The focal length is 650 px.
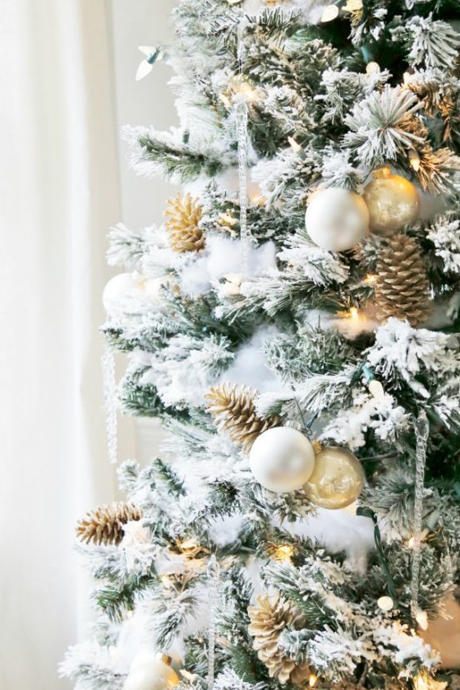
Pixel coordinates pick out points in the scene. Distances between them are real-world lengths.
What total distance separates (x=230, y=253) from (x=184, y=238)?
7 cm

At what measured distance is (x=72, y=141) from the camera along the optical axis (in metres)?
1.22

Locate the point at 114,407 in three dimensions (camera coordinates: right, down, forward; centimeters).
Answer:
(-16, 9, 94)

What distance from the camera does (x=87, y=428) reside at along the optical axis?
1.25 meters

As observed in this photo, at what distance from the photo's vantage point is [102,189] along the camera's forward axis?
4.13ft

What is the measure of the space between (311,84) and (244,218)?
172 mm

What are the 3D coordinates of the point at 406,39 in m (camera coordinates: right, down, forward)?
(0.19, -0.33, 0.70)

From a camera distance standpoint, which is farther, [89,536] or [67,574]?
[67,574]

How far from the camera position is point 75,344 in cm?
125

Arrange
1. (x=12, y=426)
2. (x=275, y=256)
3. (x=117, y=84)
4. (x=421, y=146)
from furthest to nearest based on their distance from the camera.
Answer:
1. (x=117, y=84)
2. (x=12, y=426)
3. (x=275, y=256)
4. (x=421, y=146)

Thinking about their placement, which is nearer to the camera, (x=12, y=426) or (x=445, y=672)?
(x=445, y=672)

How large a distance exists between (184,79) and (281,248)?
0.86ft

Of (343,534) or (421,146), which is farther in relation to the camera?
(343,534)

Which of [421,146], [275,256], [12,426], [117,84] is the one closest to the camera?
[421,146]

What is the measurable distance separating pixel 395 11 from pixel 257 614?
2.30ft

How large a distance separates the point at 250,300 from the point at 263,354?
0.25 feet

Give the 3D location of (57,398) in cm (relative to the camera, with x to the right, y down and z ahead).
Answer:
(-33, 10, 126)

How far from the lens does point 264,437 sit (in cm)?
67

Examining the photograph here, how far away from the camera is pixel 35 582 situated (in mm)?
1231

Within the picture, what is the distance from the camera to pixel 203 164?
0.86 m

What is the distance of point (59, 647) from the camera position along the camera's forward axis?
4.19ft

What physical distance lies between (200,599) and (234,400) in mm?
288

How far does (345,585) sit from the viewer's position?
0.75 m
